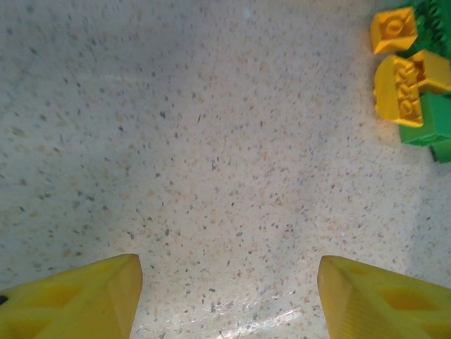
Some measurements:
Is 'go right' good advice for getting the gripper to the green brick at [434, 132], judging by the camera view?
Yes
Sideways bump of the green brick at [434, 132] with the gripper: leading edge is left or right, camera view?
Right
